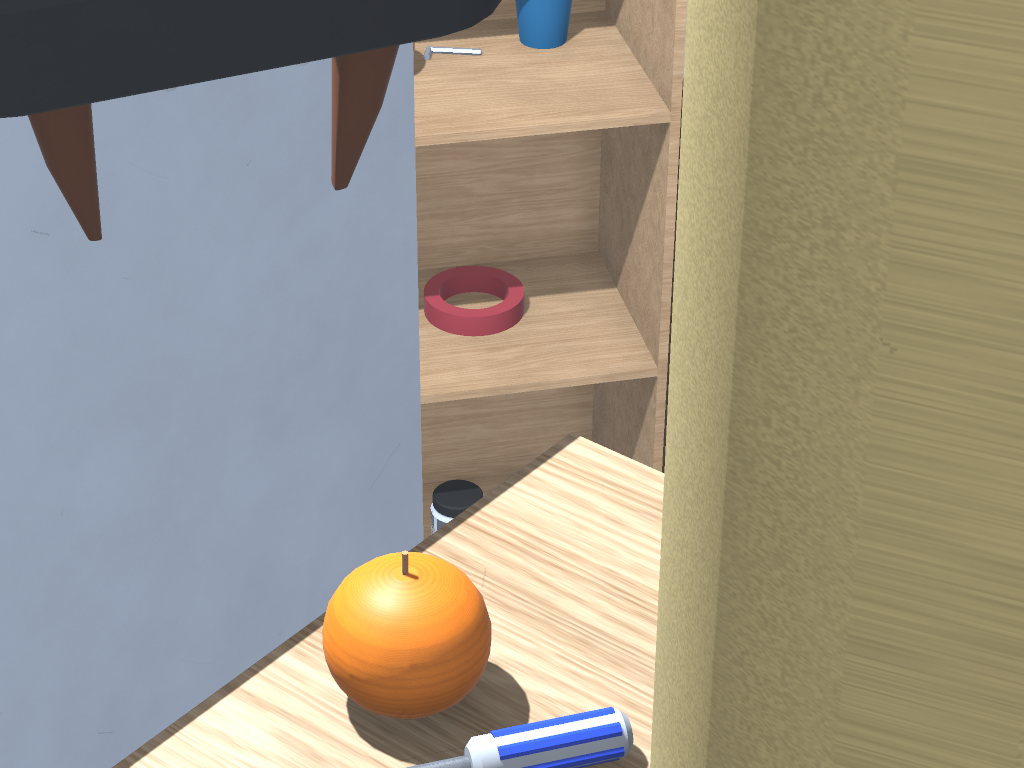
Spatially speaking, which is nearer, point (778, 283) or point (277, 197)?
point (778, 283)

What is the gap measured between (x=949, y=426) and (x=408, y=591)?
63.7 centimetres

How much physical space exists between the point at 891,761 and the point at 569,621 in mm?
687

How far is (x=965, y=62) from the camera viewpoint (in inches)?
7.06

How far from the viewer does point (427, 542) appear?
37.38 inches

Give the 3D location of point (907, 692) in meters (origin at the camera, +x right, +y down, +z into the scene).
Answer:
(0.039, 0.031, 0.215)

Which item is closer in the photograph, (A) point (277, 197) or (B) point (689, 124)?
(B) point (689, 124)

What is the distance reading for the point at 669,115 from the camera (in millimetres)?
2098

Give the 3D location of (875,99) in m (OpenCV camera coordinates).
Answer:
(0.031, -0.024, 0.186)

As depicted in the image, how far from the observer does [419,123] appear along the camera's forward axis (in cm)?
207.4

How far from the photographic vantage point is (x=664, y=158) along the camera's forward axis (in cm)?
213.8

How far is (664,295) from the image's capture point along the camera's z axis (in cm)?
220.9

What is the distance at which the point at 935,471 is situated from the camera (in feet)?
0.658

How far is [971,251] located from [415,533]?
962 millimetres

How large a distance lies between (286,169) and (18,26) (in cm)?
45.8

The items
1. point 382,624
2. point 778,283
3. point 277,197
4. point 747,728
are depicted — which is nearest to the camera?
point 778,283

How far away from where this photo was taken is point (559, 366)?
2258mm

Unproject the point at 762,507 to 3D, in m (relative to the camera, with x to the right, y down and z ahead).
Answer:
(0.025, 0.012, 0.218)

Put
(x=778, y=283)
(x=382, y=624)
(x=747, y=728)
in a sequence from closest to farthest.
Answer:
(x=778, y=283)
(x=747, y=728)
(x=382, y=624)

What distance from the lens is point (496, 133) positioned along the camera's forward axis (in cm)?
206.7

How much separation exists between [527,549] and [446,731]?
122mm

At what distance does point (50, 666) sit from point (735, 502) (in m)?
0.765
